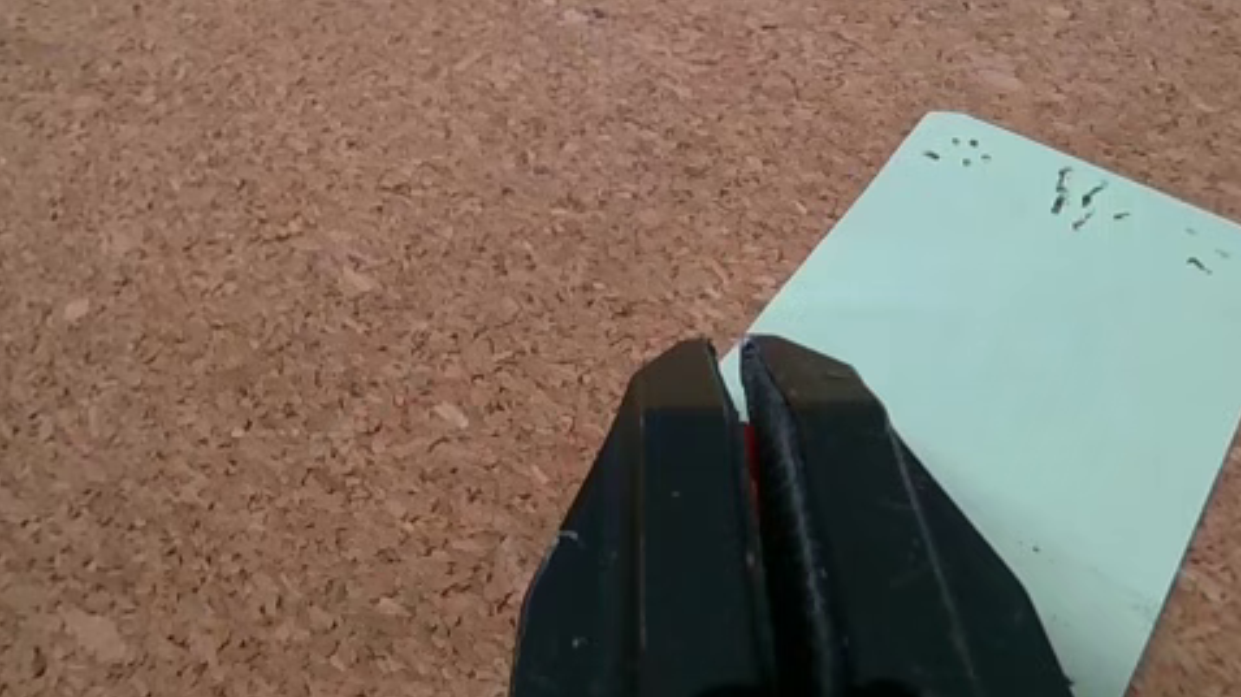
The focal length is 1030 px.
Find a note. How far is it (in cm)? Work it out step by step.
Location: (1028, 357)
Edges: (763, 310), (1205, 499)
Size in the image = sqrt((1205 - 763)^2 + (499 - 310)^2) = 481 px
Physical size: about 5.1 cm
Distance from the camera = focal length * physical size / size in the image = 1030 * 5.1 / 481 = 10.9 cm
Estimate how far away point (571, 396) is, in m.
0.12
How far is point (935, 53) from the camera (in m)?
0.15
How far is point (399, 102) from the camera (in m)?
0.15
